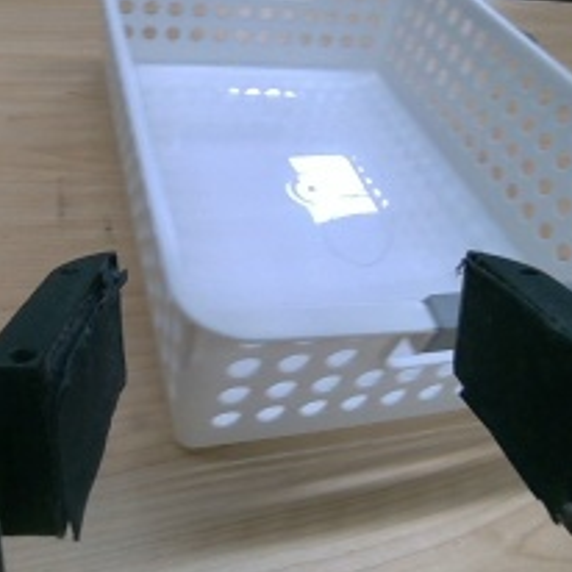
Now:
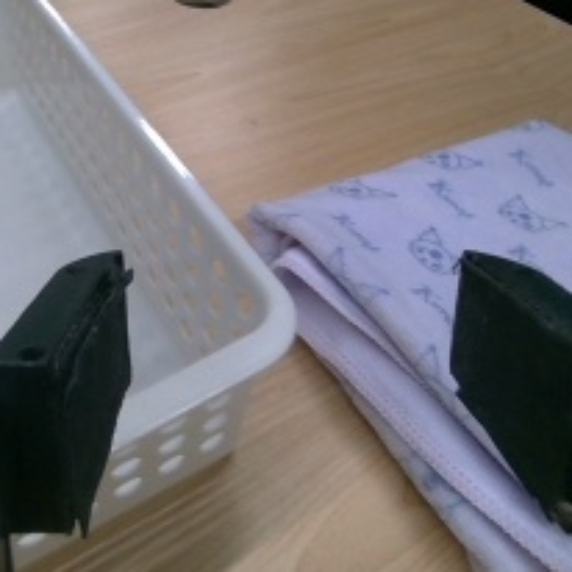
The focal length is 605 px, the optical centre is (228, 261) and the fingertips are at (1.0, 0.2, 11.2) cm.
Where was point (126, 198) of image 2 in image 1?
[541, 166]
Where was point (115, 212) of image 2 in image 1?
[508, 178]
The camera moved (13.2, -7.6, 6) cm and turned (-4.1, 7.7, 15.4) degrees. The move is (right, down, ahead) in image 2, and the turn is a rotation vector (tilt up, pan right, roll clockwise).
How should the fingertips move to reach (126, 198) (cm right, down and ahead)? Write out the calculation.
Match in image 1: (541, 166)
Lens distortion: small
Corrected for the turn = (541, 166) rotated by (4.1, -7.7, -15.4) degrees = (410, 61)
Shift in x = 410 − 126 = 284 px
Pixels from centre = 410 − 228 = 182 px
Depth = (focal length × move right − pixels from centre × move ahead) / shift = (605 × 13.2 − 182 × 6) / 284 = (7986 − 1092) / 284 = 6894 / 284 = 24.3 cm
Right of the camera = (x − centre x) × depth / focal length = (126 − 228) × 24.3 / 605 = -4.1 cm
Down from the camera = (y − centre y) × depth / focal length = (198 − 261) × 24.3 / 605 = -2.5 cm
From the fingertips = (right, down, depth) − fingertips = (-4.1, -2.5, 24.3) − (1.0, 0.2, 11.2) = (-5.1, -2.7, 13.1) cm
If I closed now, would that point be between the fingertips? no
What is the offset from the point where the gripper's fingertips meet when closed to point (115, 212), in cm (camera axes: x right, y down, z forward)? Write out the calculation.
Match in image 1: (508, 178)
Lens distortion: small
Corrected for the turn = (508, 178) rotated by (4.1, -7.7, -15.4) degrees = (383, 80)
Shift in x = 383 − 115 = 268 px
Pixels from centre = 383 − 228 = 155 px
Depth = (focal length × move right − pixels from centre × move ahead) / shift = (605 × 13.2 − 155 × 6) / 268 = (7986 − 930) / 268 = 7056 / 268 = 26.3 cm
Right of the camera = (x − centre x) × depth / focal length = (115 − 228) × 26.3 / 605 = -4.9 cm
Down from the camera = (y − centre y) × depth / focal length = (212 − 261) × 26.3 / 605 = -2.1 cm
From the fingertips = (right, down, depth) − fingertips = (-4.9, -2.1, 26.3) − (1.0, 0.2, 11.2) = (-5.9, -2.3, 15.1) cm
If I closed now, would that point be between the fingertips? no
